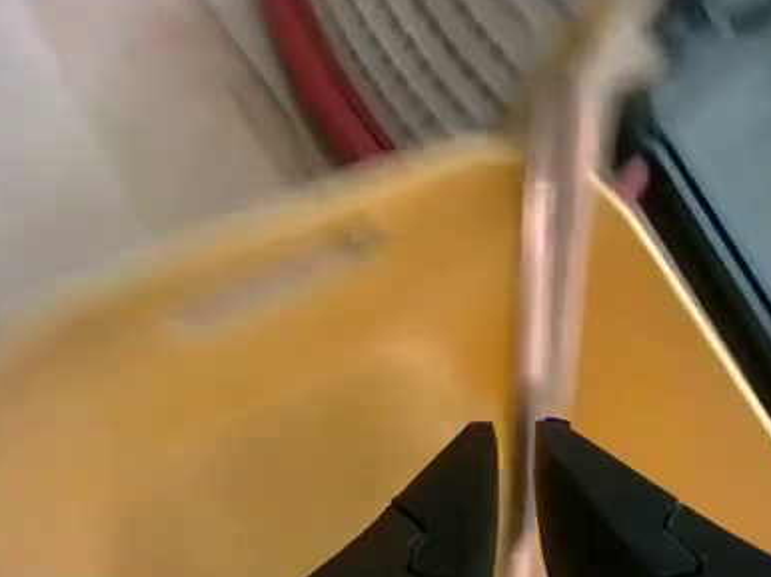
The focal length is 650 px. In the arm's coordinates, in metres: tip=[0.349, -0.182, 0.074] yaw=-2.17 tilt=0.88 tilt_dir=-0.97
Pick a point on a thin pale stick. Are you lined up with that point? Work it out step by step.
Thin pale stick: at (554, 228)
Going straight down, the gripper lands at: (396, 526)
Offset right in the image ≈ 0.007 m
Offset up in the image ≈ 0.048 m
Image right, in the arm's axes = (cos(yaw), sin(yaw)) = (cos(-2.17), sin(-2.17)) = (-0.564, -0.826)
Image up, in the arm's axes = (-sin(yaw), cos(yaw)) = (0.826, -0.564)
Move = offset right * image right + offset up * image up = 0.007 * (-0.564, -0.826) + 0.048 * (0.826, -0.564) = (0.036, -0.033) m
New position = tip + move = (0.349, -0.182) + (0.036, -0.033) = (0.385, -0.215) m
Length of the move = sqrt(0.036^2 + (-0.033)^2) = 0.049 m
Lined up (within 0.02 m)? 0.049 >= 0.02, so no
